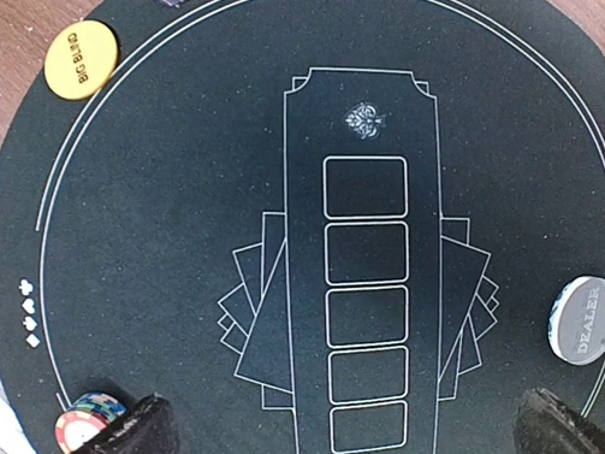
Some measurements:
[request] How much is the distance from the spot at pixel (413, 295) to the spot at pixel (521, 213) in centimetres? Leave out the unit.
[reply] 8
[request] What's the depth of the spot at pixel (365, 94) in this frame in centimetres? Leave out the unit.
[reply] 22
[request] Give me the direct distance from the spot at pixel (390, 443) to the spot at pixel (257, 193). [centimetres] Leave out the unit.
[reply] 17
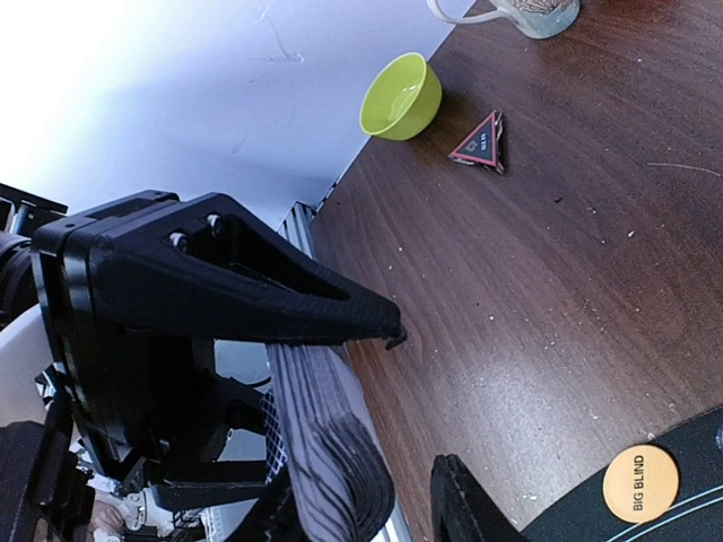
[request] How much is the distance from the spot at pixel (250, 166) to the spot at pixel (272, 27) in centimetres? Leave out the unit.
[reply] 22
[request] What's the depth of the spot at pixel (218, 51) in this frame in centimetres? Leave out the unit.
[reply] 44
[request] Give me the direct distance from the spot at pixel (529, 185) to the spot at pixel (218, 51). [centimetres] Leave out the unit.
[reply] 43
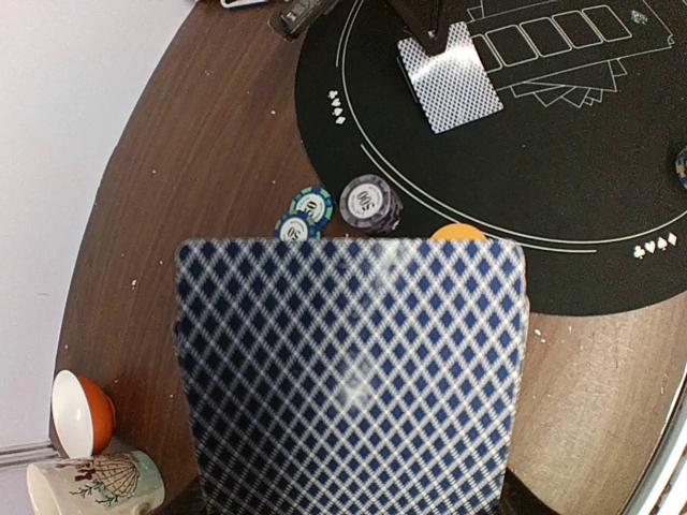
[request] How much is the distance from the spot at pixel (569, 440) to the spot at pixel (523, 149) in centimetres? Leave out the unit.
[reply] 22
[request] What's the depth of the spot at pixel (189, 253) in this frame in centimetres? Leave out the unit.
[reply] 6
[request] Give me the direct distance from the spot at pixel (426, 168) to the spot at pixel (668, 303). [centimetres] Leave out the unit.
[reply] 21
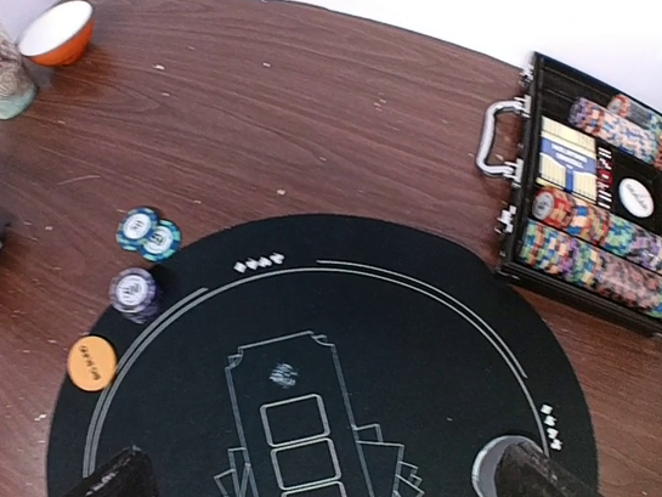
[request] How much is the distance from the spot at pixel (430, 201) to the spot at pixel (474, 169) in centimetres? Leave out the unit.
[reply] 6
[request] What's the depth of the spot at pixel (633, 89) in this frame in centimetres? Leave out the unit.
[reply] 40
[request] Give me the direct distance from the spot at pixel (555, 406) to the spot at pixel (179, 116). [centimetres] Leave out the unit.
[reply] 47
